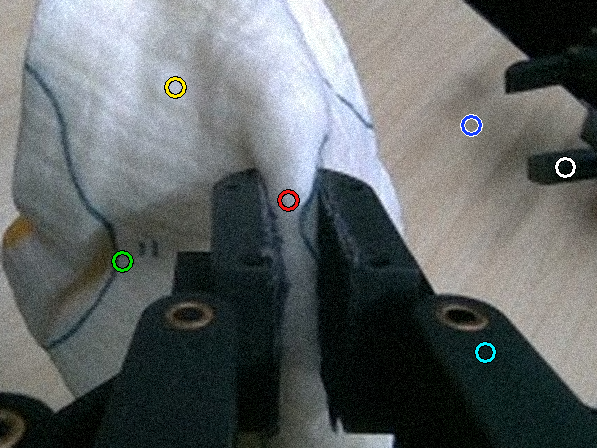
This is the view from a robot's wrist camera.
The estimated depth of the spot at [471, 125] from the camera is 465mm.
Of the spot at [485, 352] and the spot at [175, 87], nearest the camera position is the spot at [485, 352].
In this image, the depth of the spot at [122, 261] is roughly 129mm.
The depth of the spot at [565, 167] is 384mm.
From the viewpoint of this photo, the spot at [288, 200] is 102mm away.
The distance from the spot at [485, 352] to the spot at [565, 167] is 350mm.
